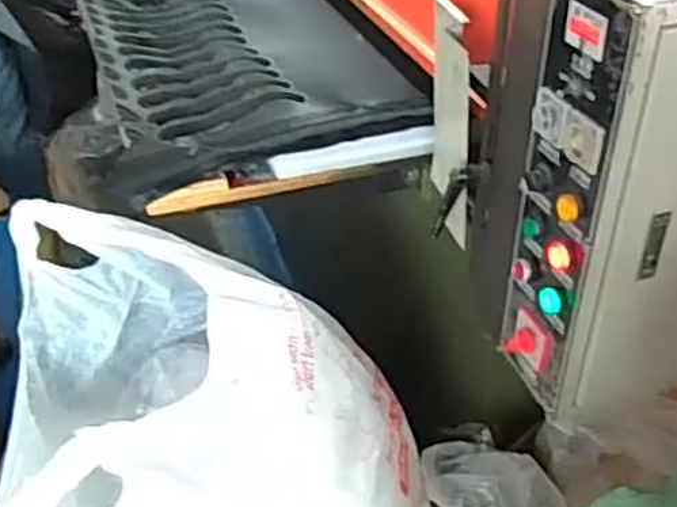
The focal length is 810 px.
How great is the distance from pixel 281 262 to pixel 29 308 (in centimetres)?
143.0

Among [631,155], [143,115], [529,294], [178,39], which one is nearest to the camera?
[631,155]

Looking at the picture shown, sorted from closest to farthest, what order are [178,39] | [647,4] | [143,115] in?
1. [647,4]
2. [143,115]
3. [178,39]

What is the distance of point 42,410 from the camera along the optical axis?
117.4 centimetres

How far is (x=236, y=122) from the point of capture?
3.957 feet

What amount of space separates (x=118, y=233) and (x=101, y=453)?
337mm

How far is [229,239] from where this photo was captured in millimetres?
2511

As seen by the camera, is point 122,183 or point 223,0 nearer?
point 122,183

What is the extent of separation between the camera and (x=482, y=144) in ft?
3.24

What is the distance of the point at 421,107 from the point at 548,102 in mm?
402

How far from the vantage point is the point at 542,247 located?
2.930 feet

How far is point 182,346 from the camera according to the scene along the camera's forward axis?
1326mm

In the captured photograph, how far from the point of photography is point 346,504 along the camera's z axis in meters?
1.00

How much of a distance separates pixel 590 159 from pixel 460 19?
0.33 m

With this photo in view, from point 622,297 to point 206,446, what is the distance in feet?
1.64

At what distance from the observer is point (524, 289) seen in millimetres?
946

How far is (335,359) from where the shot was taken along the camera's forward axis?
1.10 meters

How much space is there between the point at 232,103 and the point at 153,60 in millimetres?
218

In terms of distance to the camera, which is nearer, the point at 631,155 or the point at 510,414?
the point at 631,155

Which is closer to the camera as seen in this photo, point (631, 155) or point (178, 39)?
point (631, 155)

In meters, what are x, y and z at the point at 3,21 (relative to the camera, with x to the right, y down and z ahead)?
(-0.695, -0.486, 1.753)

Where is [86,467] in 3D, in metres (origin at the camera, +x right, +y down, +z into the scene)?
(-0.257, 0.219, 0.855)

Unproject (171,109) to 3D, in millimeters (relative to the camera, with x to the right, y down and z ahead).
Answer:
(-252, -221, 1262)
